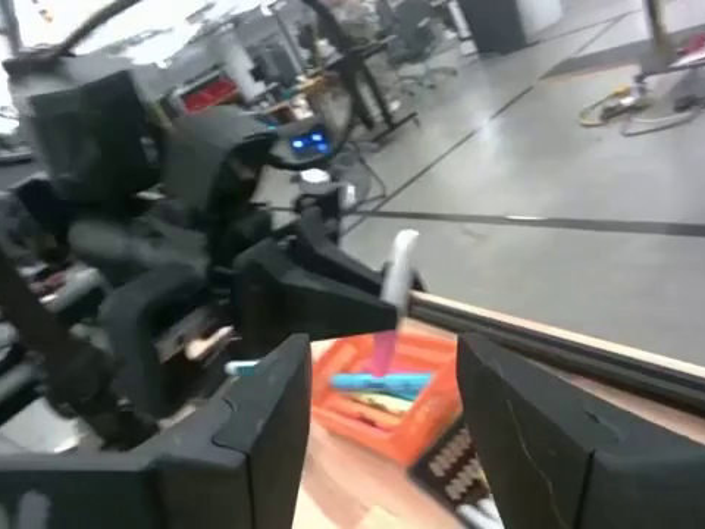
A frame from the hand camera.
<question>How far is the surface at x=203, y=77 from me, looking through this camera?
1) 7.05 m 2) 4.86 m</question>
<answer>2)</answer>
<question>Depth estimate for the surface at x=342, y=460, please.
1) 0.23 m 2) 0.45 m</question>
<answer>2)</answer>
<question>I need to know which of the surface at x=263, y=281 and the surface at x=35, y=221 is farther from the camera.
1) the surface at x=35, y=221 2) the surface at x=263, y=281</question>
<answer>1)</answer>
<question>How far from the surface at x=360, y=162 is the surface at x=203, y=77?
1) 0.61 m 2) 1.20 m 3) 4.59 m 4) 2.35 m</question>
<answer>4)</answer>
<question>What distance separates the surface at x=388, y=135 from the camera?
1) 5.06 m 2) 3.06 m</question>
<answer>1)</answer>
